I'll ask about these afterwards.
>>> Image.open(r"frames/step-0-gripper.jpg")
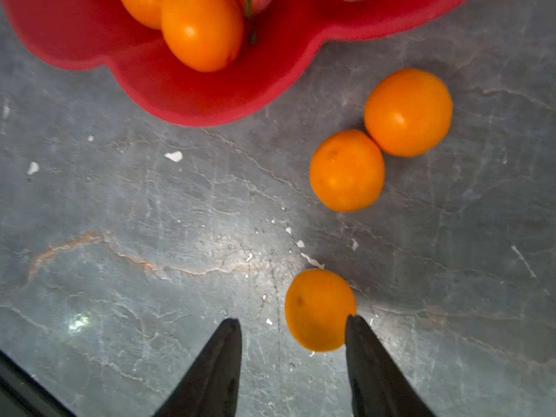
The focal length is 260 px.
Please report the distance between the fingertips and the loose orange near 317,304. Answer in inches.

0.7 inches

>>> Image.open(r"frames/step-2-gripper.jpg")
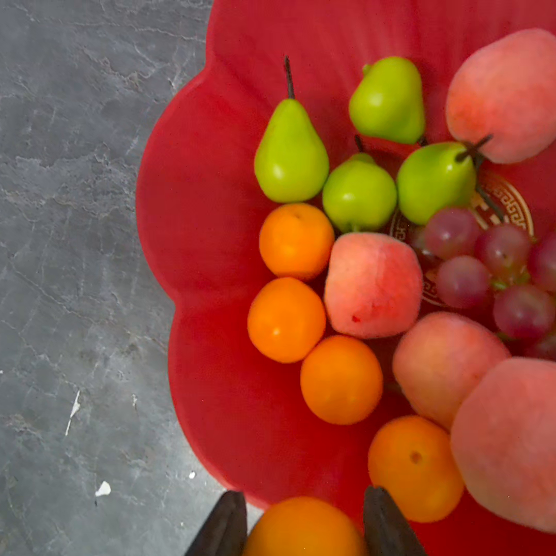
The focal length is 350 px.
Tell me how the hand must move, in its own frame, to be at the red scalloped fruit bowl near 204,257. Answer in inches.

1.6 inches to the left, 1.5 inches up, 3.1 inches forward

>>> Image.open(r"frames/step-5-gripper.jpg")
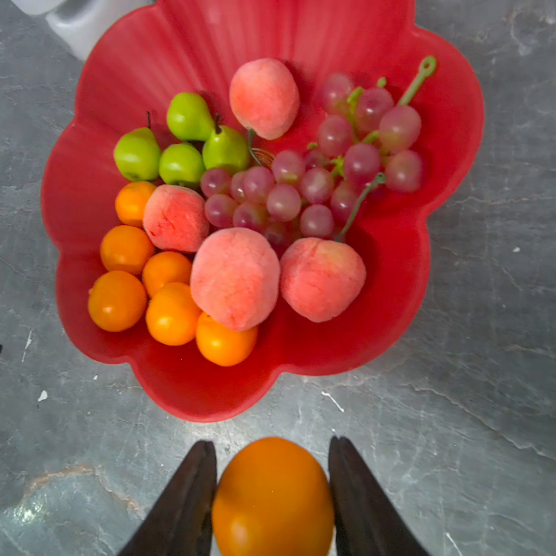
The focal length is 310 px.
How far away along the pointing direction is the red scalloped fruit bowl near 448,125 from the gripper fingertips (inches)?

3.6 inches

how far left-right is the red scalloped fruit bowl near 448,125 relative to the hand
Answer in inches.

3.2 inches to the right

